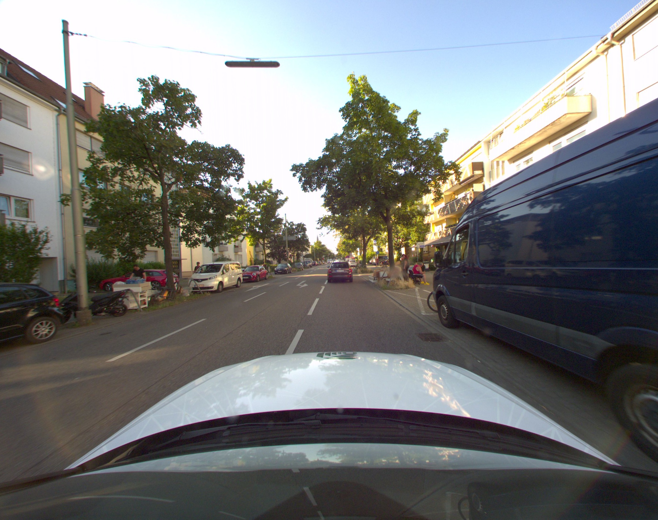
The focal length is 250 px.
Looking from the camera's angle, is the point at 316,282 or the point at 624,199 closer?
the point at 624,199

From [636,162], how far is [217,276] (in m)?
15.4

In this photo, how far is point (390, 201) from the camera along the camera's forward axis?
38.8 feet

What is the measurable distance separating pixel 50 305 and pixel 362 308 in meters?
8.00

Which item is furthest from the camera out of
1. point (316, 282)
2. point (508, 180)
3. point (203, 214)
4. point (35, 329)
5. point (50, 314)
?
point (316, 282)

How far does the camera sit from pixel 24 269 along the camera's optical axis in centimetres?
843

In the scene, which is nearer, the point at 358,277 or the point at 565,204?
the point at 565,204

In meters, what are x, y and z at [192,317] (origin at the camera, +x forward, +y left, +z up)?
(7.57, 4.35, -1.78)

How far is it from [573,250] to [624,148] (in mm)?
857

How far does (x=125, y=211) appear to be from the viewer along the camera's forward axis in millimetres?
9524

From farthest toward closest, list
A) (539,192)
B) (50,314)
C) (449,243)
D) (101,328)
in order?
(101,328) > (50,314) > (449,243) > (539,192)

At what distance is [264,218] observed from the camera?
24.6 m

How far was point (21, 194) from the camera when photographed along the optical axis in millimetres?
14133

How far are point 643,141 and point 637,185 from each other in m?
0.31

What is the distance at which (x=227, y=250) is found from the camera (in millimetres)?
39307

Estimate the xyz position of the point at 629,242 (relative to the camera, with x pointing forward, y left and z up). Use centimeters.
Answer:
(184, -222, 12)

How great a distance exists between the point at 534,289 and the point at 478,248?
120cm

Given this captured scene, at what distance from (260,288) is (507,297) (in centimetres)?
1387

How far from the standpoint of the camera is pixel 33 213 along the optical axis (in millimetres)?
14703

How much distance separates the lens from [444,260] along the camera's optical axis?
17.0ft

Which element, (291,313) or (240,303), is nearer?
(291,313)

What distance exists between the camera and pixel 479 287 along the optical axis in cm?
389

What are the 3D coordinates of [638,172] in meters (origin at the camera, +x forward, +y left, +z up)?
(1.80, -2.23, 0.62)
